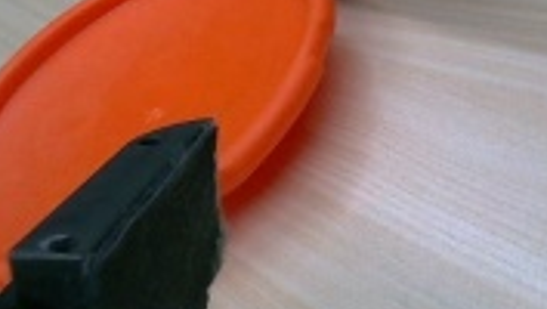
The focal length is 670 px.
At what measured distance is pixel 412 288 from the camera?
159mm

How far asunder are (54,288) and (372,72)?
163mm

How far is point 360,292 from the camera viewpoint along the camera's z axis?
16.6 centimetres

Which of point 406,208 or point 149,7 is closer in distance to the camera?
point 406,208

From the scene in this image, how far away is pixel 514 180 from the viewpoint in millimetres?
165

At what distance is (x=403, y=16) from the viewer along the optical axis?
23.0 cm

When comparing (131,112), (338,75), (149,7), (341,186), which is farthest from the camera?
(149,7)

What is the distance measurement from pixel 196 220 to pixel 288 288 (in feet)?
0.298

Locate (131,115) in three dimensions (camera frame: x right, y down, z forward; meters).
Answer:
(-0.050, -0.014, 0.255)

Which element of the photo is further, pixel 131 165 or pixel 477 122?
pixel 477 122

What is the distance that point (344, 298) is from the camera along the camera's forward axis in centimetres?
16.7

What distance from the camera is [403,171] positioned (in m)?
0.184

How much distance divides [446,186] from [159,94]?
0.122 m

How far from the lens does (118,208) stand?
7.7 cm

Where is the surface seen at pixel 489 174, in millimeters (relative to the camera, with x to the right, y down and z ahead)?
(57, 5, 170)

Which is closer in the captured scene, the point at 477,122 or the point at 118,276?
the point at 118,276

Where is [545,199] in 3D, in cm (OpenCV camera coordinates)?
(6.7, 1.1, 15.8)

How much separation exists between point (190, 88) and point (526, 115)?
12.2cm

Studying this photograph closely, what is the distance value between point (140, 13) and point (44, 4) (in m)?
0.111

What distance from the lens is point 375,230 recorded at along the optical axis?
176 millimetres

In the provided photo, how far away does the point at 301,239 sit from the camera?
0.185 m

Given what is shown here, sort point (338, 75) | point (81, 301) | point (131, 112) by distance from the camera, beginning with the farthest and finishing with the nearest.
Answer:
point (131, 112)
point (338, 75)
point (81, 301)

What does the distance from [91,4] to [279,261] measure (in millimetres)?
157
